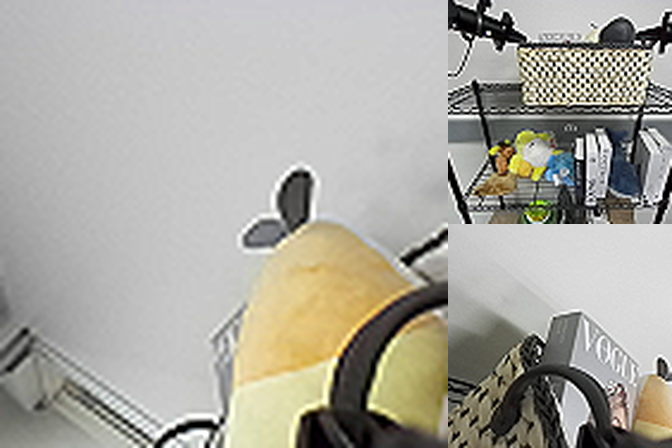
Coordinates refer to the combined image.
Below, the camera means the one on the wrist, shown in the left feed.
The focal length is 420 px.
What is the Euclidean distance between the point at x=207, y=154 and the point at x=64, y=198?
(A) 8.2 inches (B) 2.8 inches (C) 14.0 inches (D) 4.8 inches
C
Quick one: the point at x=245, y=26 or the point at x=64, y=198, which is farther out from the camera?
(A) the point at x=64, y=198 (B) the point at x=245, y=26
A
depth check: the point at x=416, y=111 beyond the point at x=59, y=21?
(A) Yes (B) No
B
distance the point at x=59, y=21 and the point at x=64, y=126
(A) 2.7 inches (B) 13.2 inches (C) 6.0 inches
C
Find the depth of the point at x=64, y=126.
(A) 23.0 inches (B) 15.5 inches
A
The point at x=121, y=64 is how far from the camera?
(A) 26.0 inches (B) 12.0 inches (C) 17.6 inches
C
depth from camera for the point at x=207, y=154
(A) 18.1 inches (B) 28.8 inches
A
